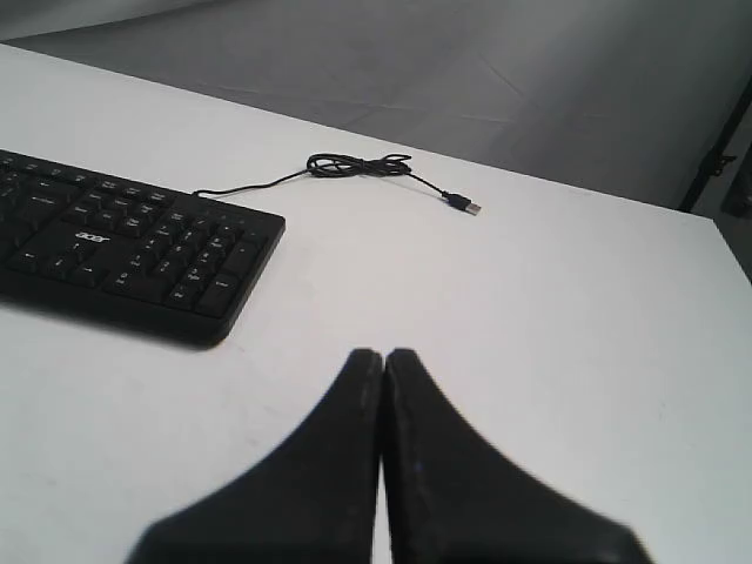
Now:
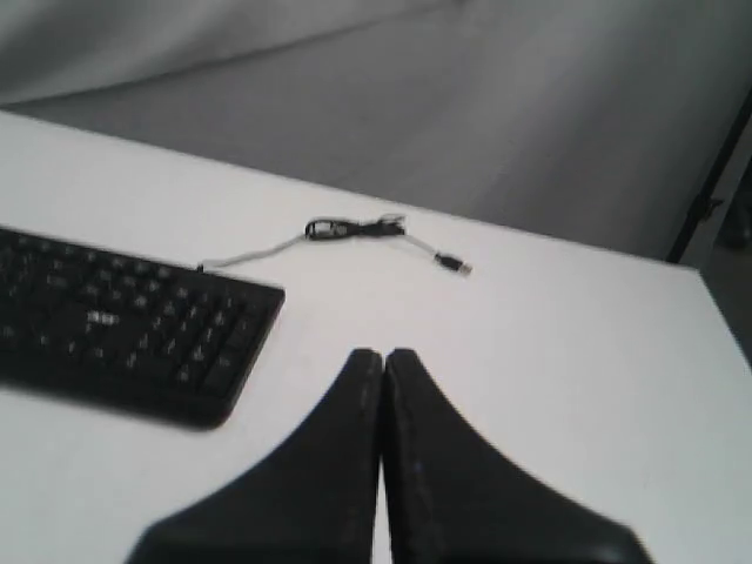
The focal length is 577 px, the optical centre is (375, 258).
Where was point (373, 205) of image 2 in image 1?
[377, 144]
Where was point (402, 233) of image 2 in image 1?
[407, 172]
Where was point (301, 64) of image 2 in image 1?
[304, 2]
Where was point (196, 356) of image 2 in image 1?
[191, 277]
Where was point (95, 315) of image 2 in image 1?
[84, 233]
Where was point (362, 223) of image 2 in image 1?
[366, 162]
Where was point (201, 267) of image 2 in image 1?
[197, 192]
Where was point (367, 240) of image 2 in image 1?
[371, 177]
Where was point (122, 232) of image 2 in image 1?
[115, 158]
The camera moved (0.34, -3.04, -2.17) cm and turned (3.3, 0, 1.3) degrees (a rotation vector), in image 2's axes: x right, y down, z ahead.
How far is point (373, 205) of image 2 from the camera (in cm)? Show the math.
Same point in image 1: (377, 144)
Lens distortion: small
Corrected for the turn = (377, 144) rotated by (-3.3, 0, -1.3) degrees = (375, 178)
Disparity in y = 178 - 205 = -27 px
Pixels from centre = 178 - 258 = -80 px
Depth = (focal length * move down - pixels from centre * move ahead) / disparity = (577 * (-3.04) - (-80) * (-2.17)) / (-27) = (-1754.08 - 173.6) / (-27) = -1927.68 / (-27) = 71.4 cm
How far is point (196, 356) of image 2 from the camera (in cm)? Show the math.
Same point in image 1: (191, 277)
Lens distortion: small
Corrected for the turn = (191, 277) rotated by (-3.3, 0, -1.3) degrees = (191, 315)
Disparity in y = 315 - 356 = -41 px
Pixels from centre = 315 - 258 = 57 px
Depth = (focal length * move down - pixels from centre * move ahead) / disparity = (577 * (-3.04) - 57 * (-2.17)) / (-41) = (-1754.08 - (-123.69)) / (-41) = -1630.39 / (-41) = 39.8 cm
